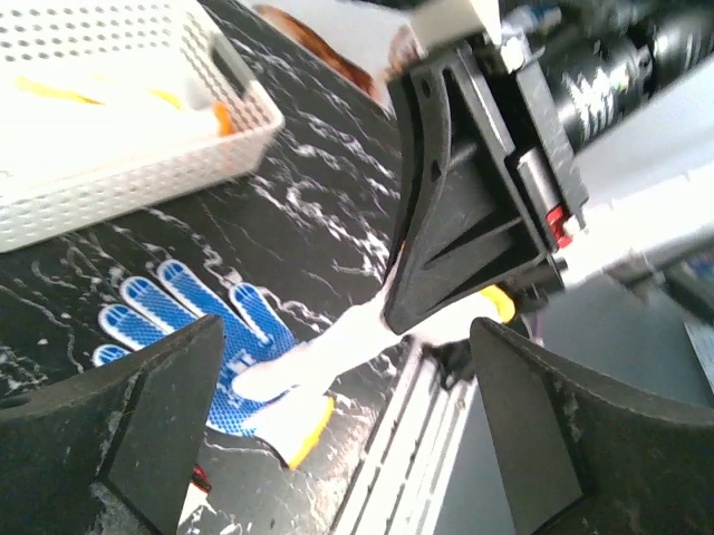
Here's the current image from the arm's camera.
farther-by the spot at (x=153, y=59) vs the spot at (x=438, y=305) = 32 centimeters
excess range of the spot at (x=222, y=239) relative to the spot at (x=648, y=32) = 29 centimeters
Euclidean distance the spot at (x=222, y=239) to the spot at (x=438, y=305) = 31 centimeters
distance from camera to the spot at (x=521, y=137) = 18 centimeters
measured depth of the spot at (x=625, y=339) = 67 centimeters
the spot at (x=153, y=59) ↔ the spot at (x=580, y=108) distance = 52 centimeters
